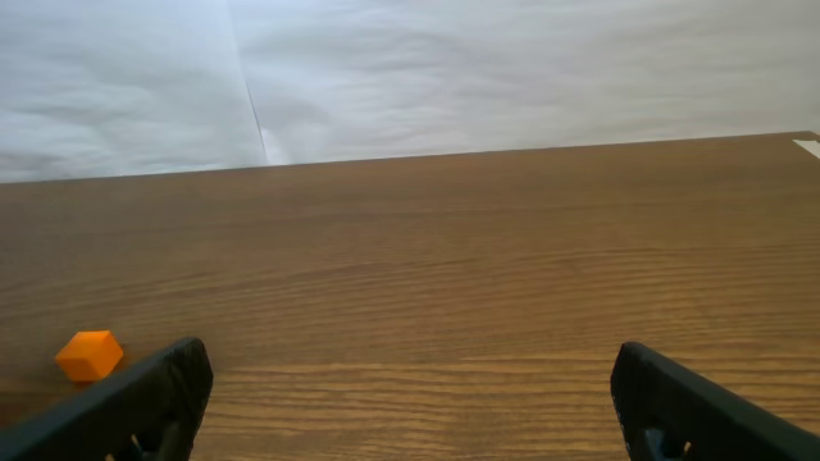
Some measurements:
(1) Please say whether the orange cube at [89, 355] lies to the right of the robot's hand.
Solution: nope
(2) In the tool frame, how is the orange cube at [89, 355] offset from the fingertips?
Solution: left by 0.239 m, down by 0.151 m, forward by 0.151 m
